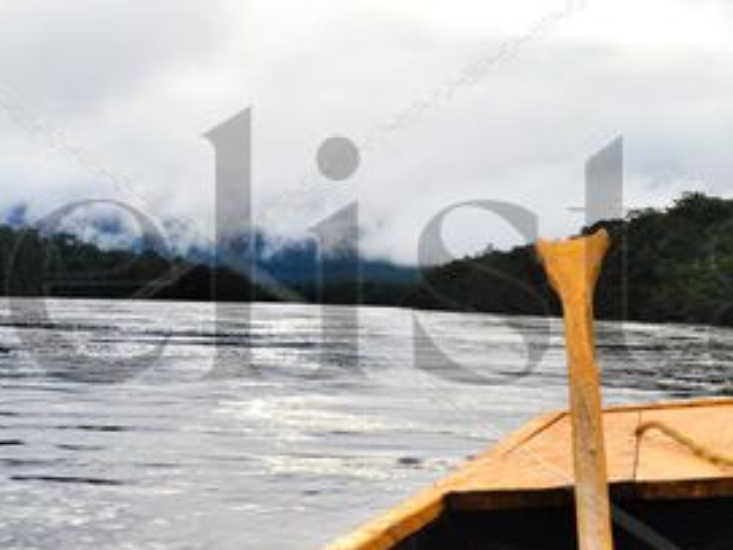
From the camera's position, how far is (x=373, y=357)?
130 feet

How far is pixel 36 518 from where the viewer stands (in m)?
9.69

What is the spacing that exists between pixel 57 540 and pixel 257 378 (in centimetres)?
1797

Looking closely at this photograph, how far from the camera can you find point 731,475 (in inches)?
222

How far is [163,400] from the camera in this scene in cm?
2089

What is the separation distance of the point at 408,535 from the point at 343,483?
7692 mm

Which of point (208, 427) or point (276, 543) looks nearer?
point (276, 543)

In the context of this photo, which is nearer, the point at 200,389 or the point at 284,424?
the point at 284,424

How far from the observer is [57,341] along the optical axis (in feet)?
130

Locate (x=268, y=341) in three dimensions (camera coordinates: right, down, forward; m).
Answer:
(-4.13, 2.77, 49.60)

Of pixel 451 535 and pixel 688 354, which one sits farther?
pixel 688 354

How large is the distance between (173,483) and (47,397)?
9.08 m

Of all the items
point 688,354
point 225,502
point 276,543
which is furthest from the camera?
point 688,354

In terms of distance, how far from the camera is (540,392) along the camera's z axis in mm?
25610

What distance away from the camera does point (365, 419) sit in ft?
62.1

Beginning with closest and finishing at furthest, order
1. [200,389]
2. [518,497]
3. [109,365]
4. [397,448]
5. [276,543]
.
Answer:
1. [518,497]
2. [276,543]
3. [397,448]
4. [200,389]
5. [109,365]

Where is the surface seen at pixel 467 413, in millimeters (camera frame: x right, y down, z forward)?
(1659, 2340, 20527)

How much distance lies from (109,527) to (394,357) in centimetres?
3044

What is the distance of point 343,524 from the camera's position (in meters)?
10.2

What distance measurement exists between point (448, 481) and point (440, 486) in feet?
0.52

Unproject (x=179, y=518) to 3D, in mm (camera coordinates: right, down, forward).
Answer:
(-1594, 2076, 10041)

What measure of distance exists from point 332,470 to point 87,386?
10.8m

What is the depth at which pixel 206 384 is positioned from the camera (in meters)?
25.0
